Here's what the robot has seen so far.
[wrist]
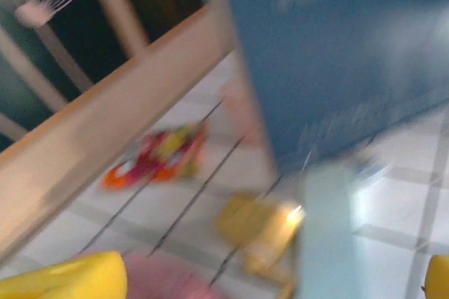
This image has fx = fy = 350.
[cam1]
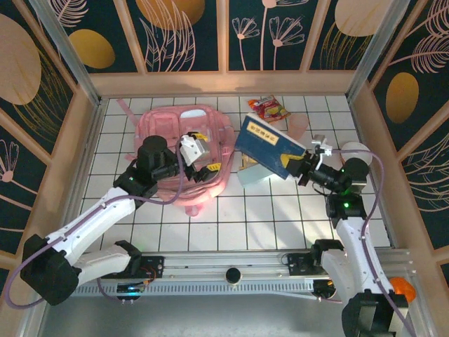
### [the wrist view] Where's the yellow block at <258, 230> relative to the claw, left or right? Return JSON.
{"value": "left"}

